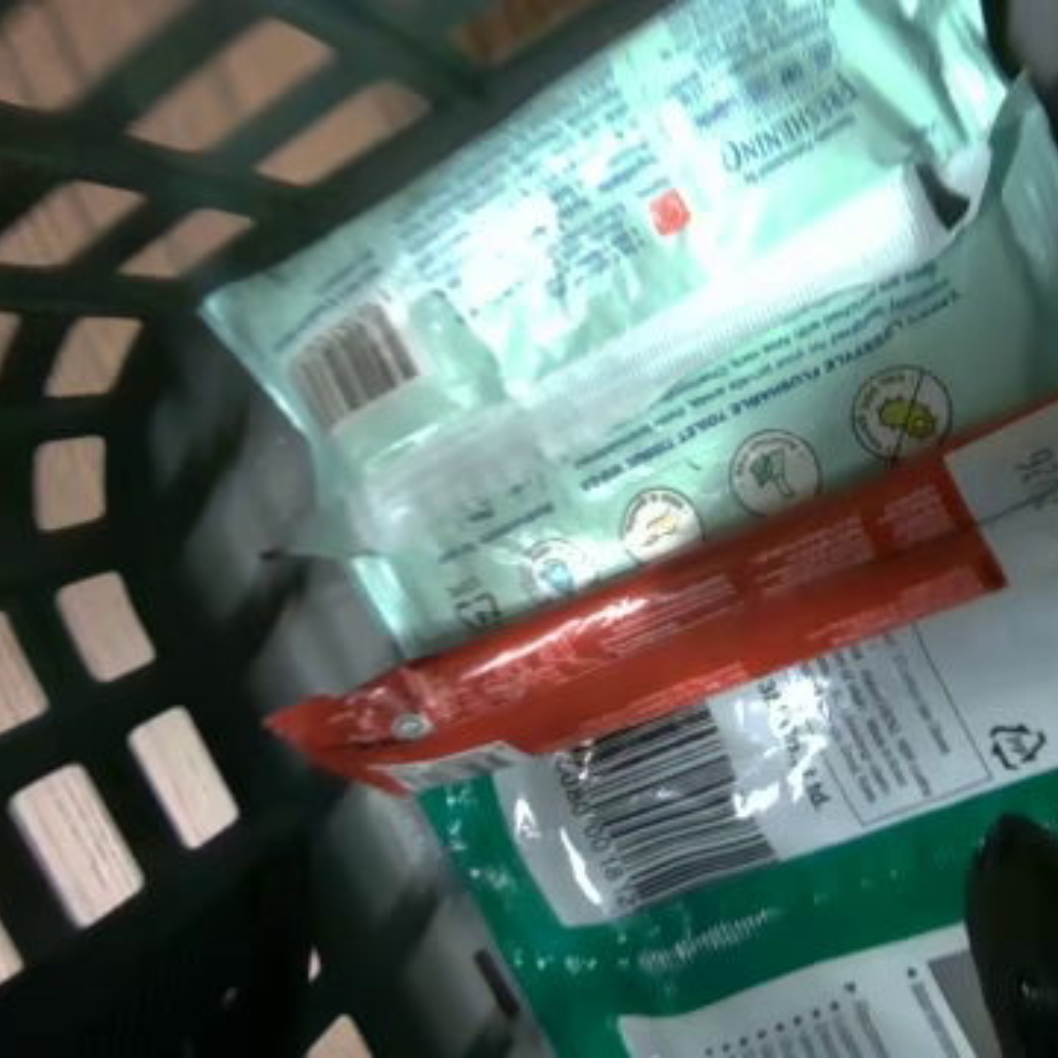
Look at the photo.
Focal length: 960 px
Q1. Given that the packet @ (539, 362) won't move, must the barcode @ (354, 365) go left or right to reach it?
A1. Right.

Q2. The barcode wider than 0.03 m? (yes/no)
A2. No.

